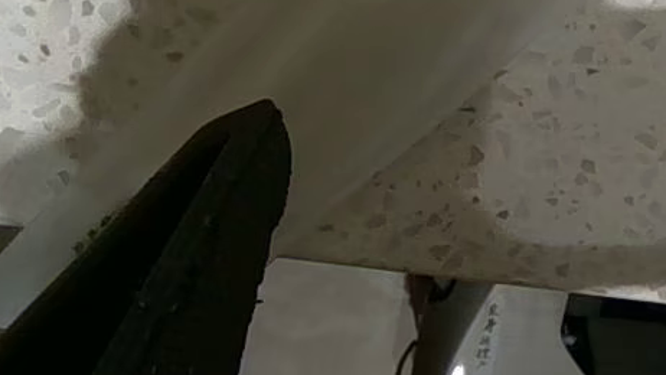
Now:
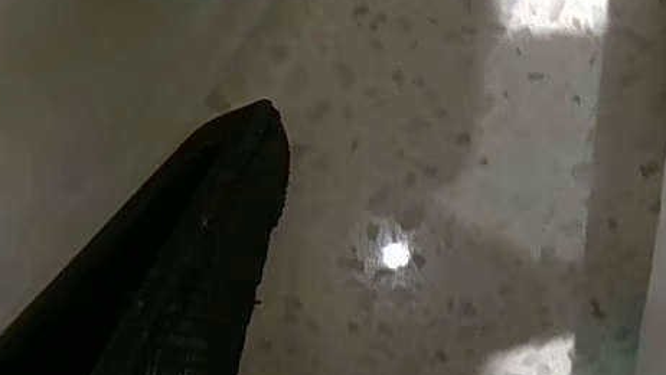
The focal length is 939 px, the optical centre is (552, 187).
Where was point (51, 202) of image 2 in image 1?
[455, 21]
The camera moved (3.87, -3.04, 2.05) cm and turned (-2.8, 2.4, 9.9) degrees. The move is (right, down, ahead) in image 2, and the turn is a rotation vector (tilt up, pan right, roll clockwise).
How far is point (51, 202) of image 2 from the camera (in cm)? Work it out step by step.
Match in image 1: (455, 21)
Lens distortion: small
With the camera's turn undone = (455, 21) rotated by (2.8, -2.4, -9.9) degrees = (383, -5)
Disparity in x = 383 − 51 = 332 px
Pixels from centre = 383 − 552 = -169 px
Depth = (focal length × move right − pixels from centre × move ahead) ÷ disparity = (939 × 3.87 − (-169) × 2.05) ÷ 332 = (3633.93 − (-346.45)) ÷ 332 = 3980.38 ÷ 332 = 12.0 cm
